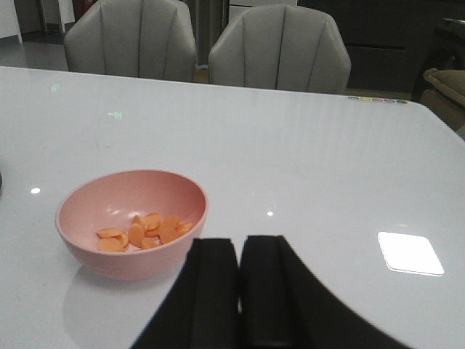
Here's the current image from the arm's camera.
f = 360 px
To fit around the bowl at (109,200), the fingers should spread 13 cm.
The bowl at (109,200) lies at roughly 38 cm from the camera.
